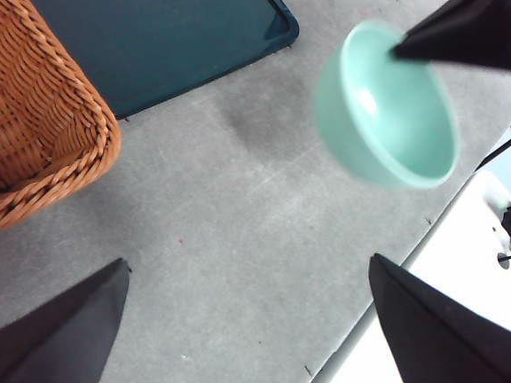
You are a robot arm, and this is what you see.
Straight-line range from the fingertips to the wicker basket at (x=53, y=132): 21.4 cm.
Measured from the fingertips, the bowl at (x=384, y=119) is 24.4 cm away.
